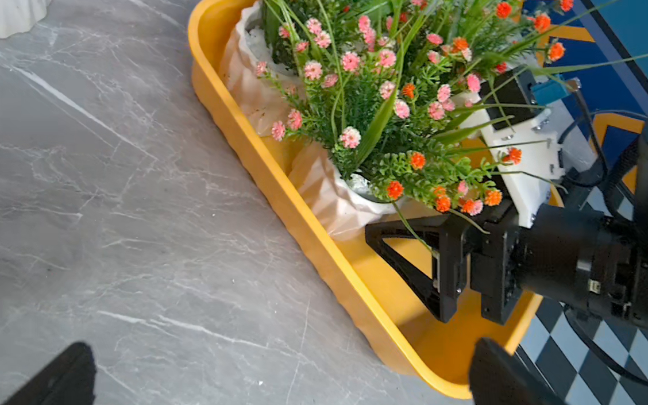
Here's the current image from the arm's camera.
From the lens, the point at [528, 149] is about 25.1 cm away.
Looking through the camera, the point at [646, 352] is about 44.6 cm away.
From where the picture was taken, the point at [106, 321] is about 26.4 cm away.
The camera is separated from the point at [368, 188] by 29.0 cm.
The estimated distance from the point at [646, 352] to the point at [528, 149] is 32.2 cm.
